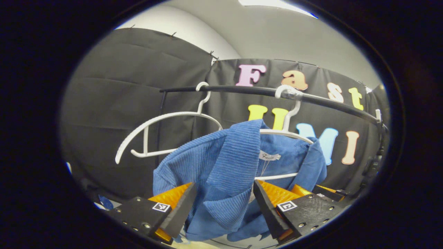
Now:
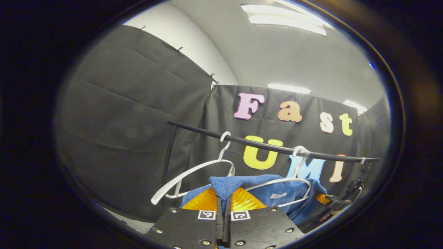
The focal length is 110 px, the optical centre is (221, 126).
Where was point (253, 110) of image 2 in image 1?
[255, 80]
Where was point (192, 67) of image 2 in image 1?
[189, 47]
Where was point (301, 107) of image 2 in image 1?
[306, 76]
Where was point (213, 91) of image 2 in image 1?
[214, 66]
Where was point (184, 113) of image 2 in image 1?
hidden
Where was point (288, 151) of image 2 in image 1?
[270, 92]
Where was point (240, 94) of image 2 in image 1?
[240, 66]
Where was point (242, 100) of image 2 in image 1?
[242, 71]
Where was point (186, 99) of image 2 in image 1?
[186, 76]
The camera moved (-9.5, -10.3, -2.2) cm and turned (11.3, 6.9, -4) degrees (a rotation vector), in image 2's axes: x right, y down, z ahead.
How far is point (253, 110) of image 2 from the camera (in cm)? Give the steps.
Match in image 1: (255, 80)
Lens distortion: too large to triangulate
Depth by eye ≈ 110.1 cm
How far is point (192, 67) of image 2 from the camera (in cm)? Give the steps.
Match in image 1: (189, 47)
Lens distortion: too large to triangulate
Depth by eye ≈ 108.5 cm
